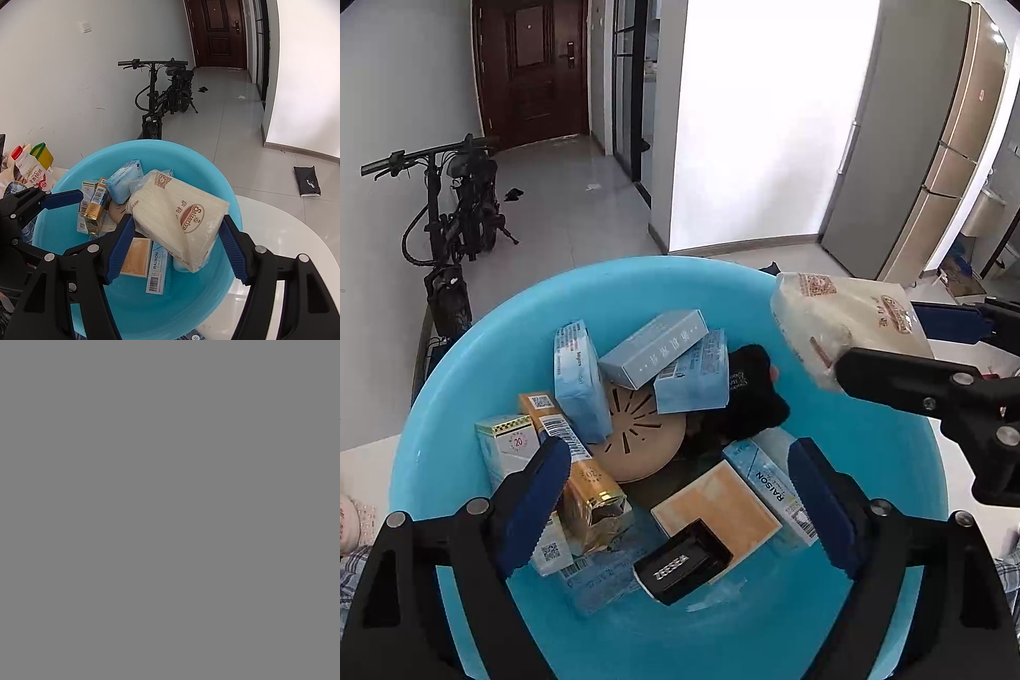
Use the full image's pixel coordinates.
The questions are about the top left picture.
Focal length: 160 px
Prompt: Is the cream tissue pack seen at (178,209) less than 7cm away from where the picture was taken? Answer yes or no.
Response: no

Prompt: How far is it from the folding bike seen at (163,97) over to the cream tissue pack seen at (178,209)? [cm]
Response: approx 136.1cm

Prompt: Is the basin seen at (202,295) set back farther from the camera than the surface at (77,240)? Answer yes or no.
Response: no

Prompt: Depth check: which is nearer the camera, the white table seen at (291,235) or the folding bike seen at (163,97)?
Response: The white table sits closer.

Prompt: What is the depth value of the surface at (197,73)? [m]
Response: Maybe 2.936m.

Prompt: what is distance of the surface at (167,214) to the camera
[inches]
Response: 4.5in from the camera.

